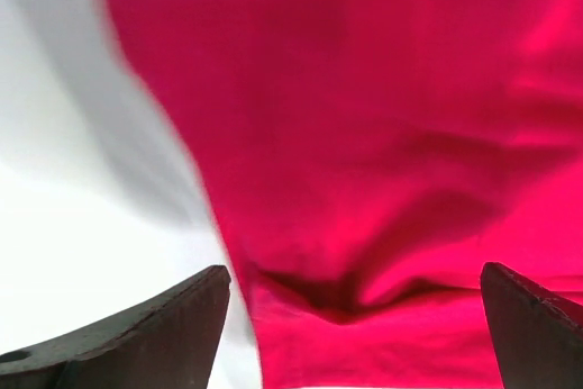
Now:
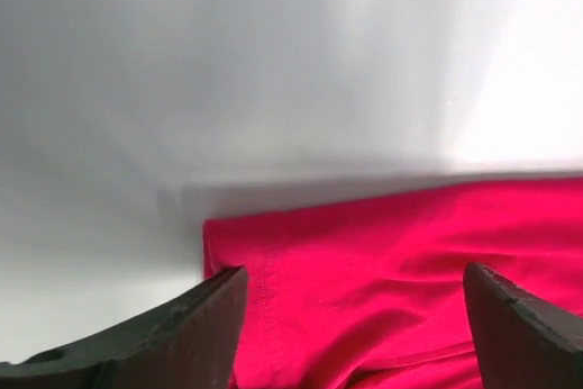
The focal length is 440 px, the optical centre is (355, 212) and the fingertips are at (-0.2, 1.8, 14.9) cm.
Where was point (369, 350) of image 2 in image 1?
[420, 248]
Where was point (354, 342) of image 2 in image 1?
[401, 234]
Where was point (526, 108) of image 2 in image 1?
out of view
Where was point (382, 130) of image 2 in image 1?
out of view
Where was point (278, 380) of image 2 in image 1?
[308, 268]
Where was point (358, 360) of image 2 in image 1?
[408, 260]
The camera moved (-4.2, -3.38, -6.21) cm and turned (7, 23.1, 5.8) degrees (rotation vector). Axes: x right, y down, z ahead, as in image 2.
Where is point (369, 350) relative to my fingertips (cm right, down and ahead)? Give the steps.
In image 1: (420, 248)
Lens distortion: small
With the camera's turn undone = (420, 248) rotated by (-7, -23.1, -5.8) degrees = (246, 307)
Shift in x = 246 - 369 = -123 px
Pixels from centre = 246 - 355 = -109 px
Depth = (focal length * move right - pixels from centre * move ahead) / shift = (440 * (-4.2) - (-109) * (-6.21)) / (-123) = (-1848 - 676.89) / (-123) = -2524.89 / (-123) = 20.5 cm
Right of the camera = (x - centre x) * depth / focal length = (369 - 355) * 20.5 / 440 = 0.7 cm
Down from the camera = (y - centre y) * depth / focal length = (350 - 212) * 20.5 / 440 = 6.4 cm
Offset = (right, down, depth) - fingertips = (0.7, 6.4, 20.5) - (-0.2, 1.8, 14.9) = (0.9, 4.6, 5.6) cm
Between the fingers? no
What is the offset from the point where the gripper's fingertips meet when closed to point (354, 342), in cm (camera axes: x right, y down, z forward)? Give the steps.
In image 1: (401, 234)
Lens distortion: small
With the camera's turn undone = (401, 234) rotated by (-7, -23.1, -5.8) degrees = (224, 296)
Shift in x = 224 - 354 = -130 px
Pixels from centre = 224 - 355 = -131 px
Depth = (focal length * move right - pixels from centre * move ahead) / shift = (440 * (-4.2) - (-131) * (-6.21)) / (-130) = (-1848 - 813.51) / (-130) = -2661.51 / (-130) = 20.5 cm
Right of the camera = (x - centre x) * depth / focal length = (354 - 355) * 20.5 / 440 = 0.0 cm
Down from the camera = (y - centre y) * depth / focal length = (342 - 212) * 20.5 / 440 = 6.1 cm
Offset = (right, down, depth) - fingertips = (0.0, 6.1, 20.5) - (-0.2, 1.8, 14.9) = (0.2, 4.3, 5.6) cm
Between the fingers? no
